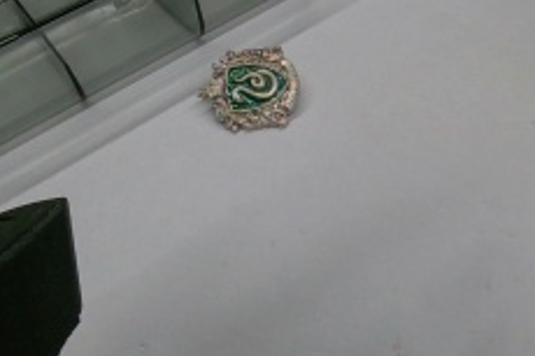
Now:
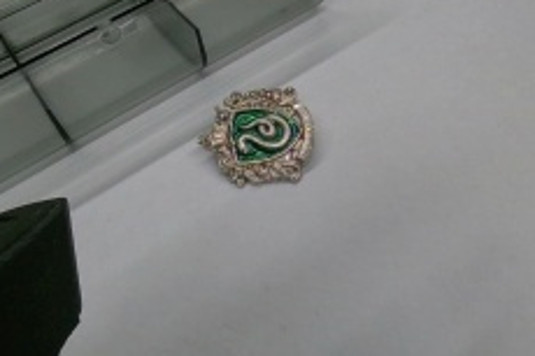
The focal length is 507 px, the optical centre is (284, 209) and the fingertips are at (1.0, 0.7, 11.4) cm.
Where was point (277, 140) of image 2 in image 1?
[267, 91]
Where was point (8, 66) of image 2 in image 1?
[29, 32]
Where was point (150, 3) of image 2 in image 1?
out of view
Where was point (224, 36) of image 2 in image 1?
[219, 8]
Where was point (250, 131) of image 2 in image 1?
[242, 83]
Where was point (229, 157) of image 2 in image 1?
[224, 106]
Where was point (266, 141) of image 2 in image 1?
[256, 92]
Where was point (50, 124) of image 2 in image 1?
[67, 80]
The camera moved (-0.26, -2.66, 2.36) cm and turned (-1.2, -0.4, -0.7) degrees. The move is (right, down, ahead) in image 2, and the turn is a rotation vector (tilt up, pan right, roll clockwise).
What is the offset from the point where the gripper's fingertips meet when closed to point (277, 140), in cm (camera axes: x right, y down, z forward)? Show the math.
Same point in image 1: (267, 91)
Lens distortion: small
Corrected for the turn = (267, 91) rotated by (1.2, 0.4, 0.7) degrees = (272, 80)
Disparity in y = 80 - 140 = -60 px
Pixels from centre = 80 - 209 = -129 px
Depth = (focal length · move down - pixels from centre · move ahead) / disparity = (507 · (-2.66) - (-129) · 2.36) / (-60) = (-1348.62 - (-304.44)) / (-60) = -1044.18 / (-60) = 17.4 cm
Right of the camera = (x - centre x) · depth / focal length = (277 - 284) · 17.4 / 507 = -0.2 cm
Down from the camera = (y - centre y) · depth / focal length = (140 - 209) · 17.4 / 507 = -2.4 cm
From the fingertips = (right, down, depth) - fingertips = (-0.2, -2.4, 17.4) - (1.0, 0.7, 11.4) = (-1.2, -3.1, 6.0) cm
Between the fingers? no
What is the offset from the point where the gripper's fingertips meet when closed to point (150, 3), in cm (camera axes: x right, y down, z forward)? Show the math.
Same point in image 1: out of view, so can't triangulate
Depth ≈ 16.0 cm
Right of the camera = (x - centre x) · depth / focal length = (150 - 284) · 16.0 / 507 = -4.2 cm
Down from the camera = (y - centre y) · depth / focal length = (3 - 209) · 16.0 / 507 = -6.5 cm
From the fingertips = (right, down, depth) - fingertips = (-4.2, -6.5, 16.0) - (1.0, 0.7, 11.4) = (-5.2, -7.2, 4.6) cm
Between the fingers? no
